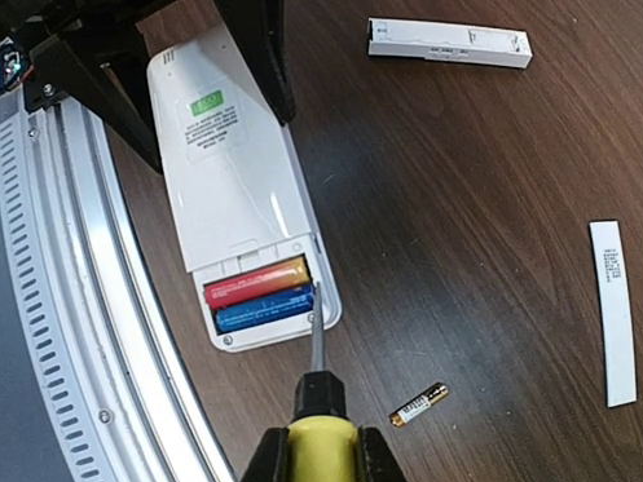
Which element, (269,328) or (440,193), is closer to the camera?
(269,328)

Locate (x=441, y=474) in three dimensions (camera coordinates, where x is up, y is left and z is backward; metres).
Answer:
(-0.167, -0.085, -0.275)

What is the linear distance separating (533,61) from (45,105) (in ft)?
1.582

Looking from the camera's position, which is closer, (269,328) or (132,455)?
(269,328)

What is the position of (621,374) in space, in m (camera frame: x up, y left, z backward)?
(-0.109, -0.237, -0.282)

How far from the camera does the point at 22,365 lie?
301mm

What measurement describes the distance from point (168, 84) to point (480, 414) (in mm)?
286

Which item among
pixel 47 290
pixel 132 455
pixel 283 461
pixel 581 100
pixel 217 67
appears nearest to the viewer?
pixel 283 461

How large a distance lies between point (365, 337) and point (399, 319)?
0.027 m

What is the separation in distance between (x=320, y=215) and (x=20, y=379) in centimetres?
28.9

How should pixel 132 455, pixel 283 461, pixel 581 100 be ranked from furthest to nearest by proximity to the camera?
pixel 581 100
pixel 132 455
pixel 283 461

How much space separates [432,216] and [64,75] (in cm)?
26.5

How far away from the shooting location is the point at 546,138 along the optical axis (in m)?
0.341

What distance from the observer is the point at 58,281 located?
320mm

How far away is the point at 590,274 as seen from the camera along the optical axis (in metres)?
0.308

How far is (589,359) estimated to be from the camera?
290 millimetres

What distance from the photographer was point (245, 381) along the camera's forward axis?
0.298m

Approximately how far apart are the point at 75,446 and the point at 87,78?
0.283 meters

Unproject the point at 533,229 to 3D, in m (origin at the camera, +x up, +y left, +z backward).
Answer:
(0.008, -0.168, -0.320)

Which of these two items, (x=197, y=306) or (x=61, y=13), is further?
(x=197, y=306)

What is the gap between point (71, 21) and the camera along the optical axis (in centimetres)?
14.0

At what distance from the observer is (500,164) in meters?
0.336

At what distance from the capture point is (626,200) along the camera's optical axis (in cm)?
32.3
